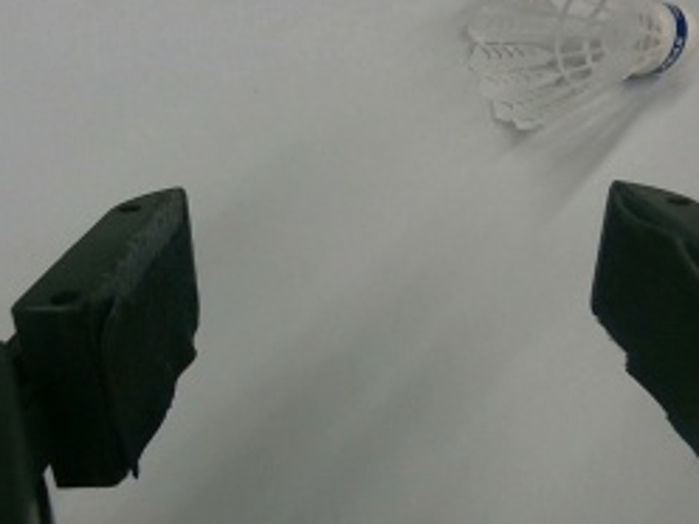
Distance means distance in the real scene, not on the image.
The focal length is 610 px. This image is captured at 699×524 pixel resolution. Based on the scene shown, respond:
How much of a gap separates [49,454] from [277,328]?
107 mm

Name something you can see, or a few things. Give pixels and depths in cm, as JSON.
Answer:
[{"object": "shuttlecock", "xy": [567, 26], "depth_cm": 22.5}]

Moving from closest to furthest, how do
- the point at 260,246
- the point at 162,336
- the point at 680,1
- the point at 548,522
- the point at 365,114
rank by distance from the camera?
the point at 162,336
the point at 548,522
the point at 260,246
the point at 365,114
the point at 680,1

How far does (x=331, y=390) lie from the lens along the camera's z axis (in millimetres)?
176

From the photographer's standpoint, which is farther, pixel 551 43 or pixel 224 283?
pixel 551 43

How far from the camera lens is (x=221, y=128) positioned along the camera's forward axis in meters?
0.205

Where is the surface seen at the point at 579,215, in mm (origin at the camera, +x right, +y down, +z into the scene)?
(79, -16, 208)

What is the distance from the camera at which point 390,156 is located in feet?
0.684

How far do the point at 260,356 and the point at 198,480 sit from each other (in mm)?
37

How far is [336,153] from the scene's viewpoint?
0.676 feet

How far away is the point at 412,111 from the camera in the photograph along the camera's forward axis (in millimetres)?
217

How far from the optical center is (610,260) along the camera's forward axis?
0.100 meters

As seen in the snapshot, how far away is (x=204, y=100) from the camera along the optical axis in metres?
0.208

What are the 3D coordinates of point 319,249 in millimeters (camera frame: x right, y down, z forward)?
(-9, -4, 192)

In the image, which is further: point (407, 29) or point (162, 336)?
point (407, 29)

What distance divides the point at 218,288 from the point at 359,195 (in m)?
0.055

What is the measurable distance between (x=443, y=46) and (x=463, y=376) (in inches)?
4.94

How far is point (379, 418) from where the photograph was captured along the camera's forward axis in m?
0.174
